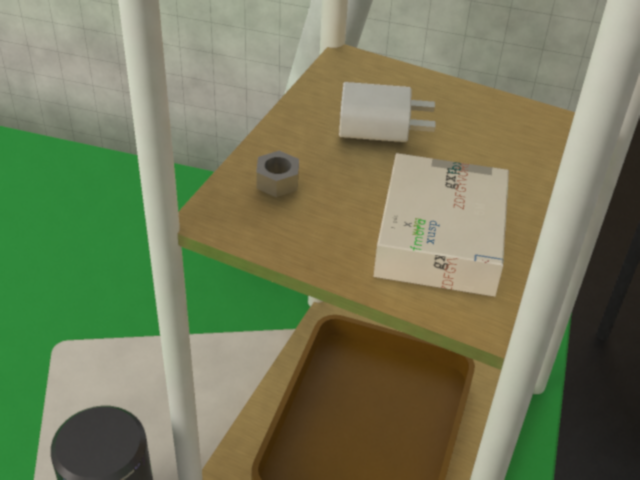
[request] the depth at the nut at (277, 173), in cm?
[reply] Somewhere near 59 centimetres.
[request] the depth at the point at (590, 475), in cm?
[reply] Somewhere near 179 centimetres.
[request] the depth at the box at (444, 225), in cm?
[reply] Somewhere near 52 centimetres.
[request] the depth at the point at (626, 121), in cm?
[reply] Somewhere near 62 centimetres.
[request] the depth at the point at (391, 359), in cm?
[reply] Somewhere near 84 centimetres.
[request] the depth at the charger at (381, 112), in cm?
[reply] Somewhere near 60 centimetres.
